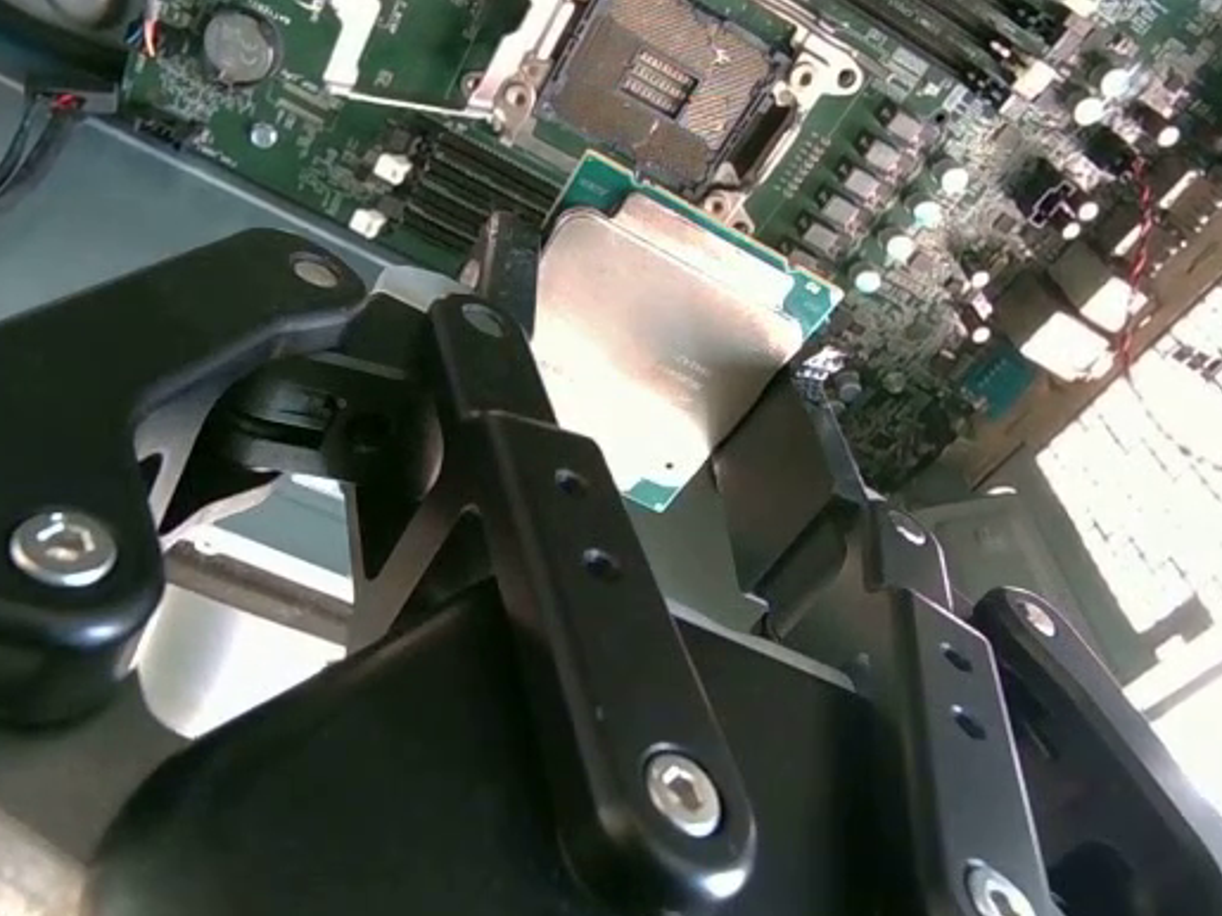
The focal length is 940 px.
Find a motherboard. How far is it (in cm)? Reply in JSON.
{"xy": [862, 72], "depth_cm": 27.4}
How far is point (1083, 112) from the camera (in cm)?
27.0
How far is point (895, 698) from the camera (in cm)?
8.6
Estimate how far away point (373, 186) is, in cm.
30.1
